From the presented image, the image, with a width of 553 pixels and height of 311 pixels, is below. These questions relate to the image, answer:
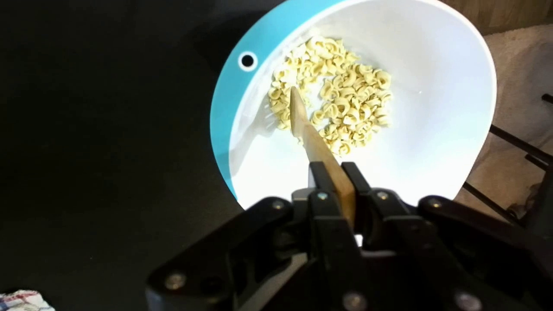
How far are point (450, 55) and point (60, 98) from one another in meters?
0.434

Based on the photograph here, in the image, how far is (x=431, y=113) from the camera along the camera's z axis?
39.6cm

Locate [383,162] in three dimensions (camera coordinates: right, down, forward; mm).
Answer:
(148, 8, 446)

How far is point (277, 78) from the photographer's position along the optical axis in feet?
1.298

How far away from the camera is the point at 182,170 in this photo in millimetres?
457

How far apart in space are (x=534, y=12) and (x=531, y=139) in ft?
2.338

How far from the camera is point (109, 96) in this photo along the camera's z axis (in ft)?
1.254

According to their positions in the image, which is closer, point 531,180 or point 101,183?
point 101,183

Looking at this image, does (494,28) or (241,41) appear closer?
(241,41)

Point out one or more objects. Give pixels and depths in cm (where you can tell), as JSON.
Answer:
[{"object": "slotted wooden spoon", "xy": [319, 146]}, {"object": "bowl", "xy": [423, 143], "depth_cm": 41.2}, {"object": "near-black counter", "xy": [108, 138], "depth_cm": 40.8}]

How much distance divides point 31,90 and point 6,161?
103mm

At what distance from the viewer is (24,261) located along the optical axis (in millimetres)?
467

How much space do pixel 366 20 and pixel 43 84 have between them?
14.25 inches

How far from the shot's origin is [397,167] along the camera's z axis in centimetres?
43.3

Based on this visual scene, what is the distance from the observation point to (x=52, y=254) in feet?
1.550

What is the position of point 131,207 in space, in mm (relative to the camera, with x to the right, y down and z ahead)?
(-216, 75, 466)

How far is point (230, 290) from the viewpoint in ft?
0.285

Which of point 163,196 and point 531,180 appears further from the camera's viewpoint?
point 531,180
